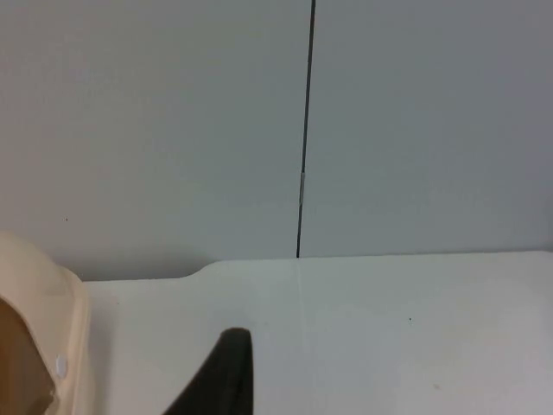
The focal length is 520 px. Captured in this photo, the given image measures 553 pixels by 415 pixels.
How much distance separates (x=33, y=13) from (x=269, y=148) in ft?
0.854

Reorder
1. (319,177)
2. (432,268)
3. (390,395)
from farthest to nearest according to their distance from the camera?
(432,268), (319,177), (390,395)

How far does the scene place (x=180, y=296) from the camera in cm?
65.7

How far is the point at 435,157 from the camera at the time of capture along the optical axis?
615 mm

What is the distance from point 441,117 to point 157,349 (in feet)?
1.334

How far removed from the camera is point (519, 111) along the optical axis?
1.906 ft

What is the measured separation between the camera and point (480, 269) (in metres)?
0.702

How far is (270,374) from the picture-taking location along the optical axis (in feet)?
1.875

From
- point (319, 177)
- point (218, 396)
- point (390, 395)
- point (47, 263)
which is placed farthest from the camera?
point (319, 177)

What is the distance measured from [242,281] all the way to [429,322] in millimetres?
234

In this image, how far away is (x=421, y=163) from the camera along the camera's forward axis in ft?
2.031

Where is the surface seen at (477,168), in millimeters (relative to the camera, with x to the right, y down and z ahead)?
(239, -65, 629)

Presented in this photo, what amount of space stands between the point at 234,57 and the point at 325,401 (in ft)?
1.182

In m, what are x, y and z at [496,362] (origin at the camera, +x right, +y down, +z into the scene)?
(0.245, 0.155, 0.589)

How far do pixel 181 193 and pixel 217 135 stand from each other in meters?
0.093

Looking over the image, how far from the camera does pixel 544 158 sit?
0.627m

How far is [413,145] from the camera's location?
1.970 feet

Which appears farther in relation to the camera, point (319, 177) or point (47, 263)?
point (319, 177)

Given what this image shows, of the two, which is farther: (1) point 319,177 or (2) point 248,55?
(1) point 319,177

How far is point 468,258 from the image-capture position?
71.8 cm

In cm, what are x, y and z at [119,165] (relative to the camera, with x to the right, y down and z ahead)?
(-17.5, -6.4, 59.5)

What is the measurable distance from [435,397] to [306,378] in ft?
0.445
